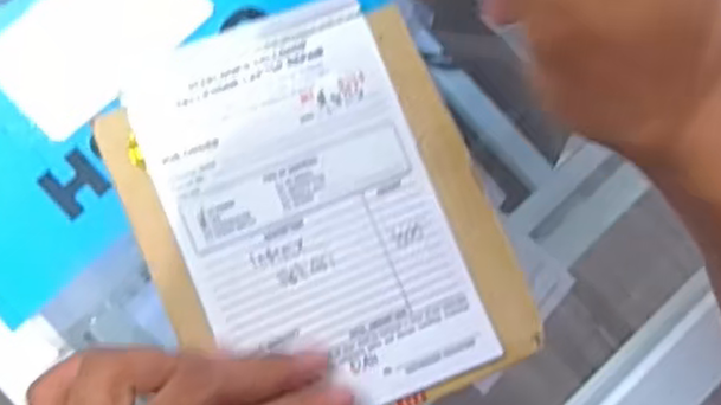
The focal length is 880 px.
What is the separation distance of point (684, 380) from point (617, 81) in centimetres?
17.1

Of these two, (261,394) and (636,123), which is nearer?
(636,123)

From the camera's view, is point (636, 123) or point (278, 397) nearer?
point (636, 123)

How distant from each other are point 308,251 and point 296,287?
1.5cm

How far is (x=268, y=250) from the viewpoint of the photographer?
355 mm

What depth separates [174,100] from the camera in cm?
35.7

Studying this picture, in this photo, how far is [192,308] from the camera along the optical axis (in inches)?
13.69

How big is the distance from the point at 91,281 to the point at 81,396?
59 mm

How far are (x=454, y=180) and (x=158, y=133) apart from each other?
0.123 metres

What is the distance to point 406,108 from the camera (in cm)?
36.9

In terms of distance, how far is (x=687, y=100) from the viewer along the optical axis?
262 mm

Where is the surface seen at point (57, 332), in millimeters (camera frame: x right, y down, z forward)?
(-120, 51, 345)

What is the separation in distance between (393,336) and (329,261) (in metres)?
0.040

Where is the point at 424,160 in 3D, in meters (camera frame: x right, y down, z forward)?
(0.026, -0.017, 0.369)

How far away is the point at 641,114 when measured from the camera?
0.869 ft

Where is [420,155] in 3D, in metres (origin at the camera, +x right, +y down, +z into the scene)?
(0.025, -0.019, 0.368)

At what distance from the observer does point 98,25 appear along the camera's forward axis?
36.5cm

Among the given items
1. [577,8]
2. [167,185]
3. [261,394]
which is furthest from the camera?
[167,185]

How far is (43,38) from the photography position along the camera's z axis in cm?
36.1

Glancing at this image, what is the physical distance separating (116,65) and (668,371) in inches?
10.35

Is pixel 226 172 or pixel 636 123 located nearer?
pixel 636 123

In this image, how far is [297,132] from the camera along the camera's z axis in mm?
361

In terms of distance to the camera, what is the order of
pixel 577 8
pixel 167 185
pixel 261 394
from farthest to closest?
pixel 167 185
pixel 261 394
pixel 577 8
